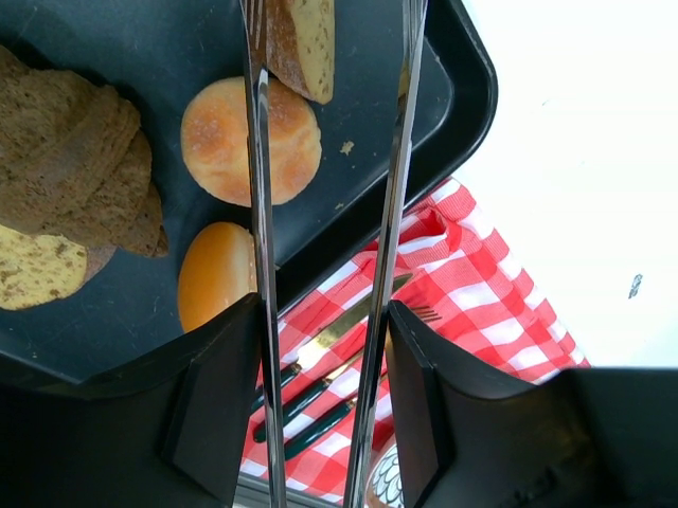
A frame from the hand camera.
(1) Sweeping upward from the bottom border of the picture, would the bread @ (307, 42) be reached after the round roll @ (219, 140)?
Solution: yes
(2) Is it true or false that the round roll @ (219, 140) lies on the side of the dark croissant @ (74, 169) opposite the left?
Solution: true
(3) If the arm was aimed at the dark croissant @ (74, 169) but stopped at the round roll @ (219, 140), on which side of its target did it miss, right or left?
Solution: right
(4) Suppose the orange roll @ (214, 276) gets nudged to the left in the picture; would it end up more centred?
Solution: no
(5) With image rows numbered from the top starting at zero, is the row number of the round roll @ (219, 140) smaller than that of the orange roll @ (214, 276)?
Solution: yes
